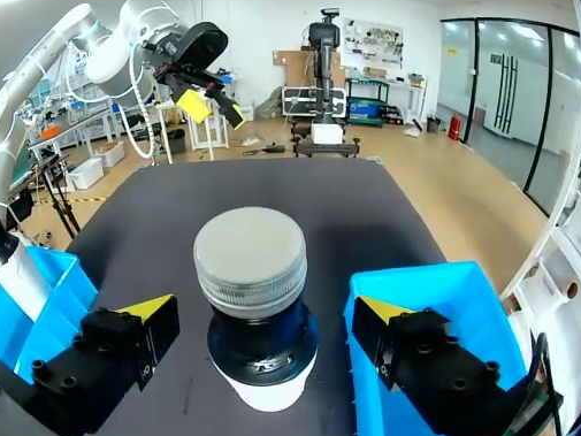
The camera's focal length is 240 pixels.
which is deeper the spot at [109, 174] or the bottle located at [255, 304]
the spot at [109, 174]
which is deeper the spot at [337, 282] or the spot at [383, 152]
the spot at [383, 152]
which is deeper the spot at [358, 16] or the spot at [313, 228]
the spot at [358, 16]
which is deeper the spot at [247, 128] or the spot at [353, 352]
the spot at [247, 128]
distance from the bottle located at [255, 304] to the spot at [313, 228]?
roughly 0.33 m
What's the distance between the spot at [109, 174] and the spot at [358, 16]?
roughly 4.45 m
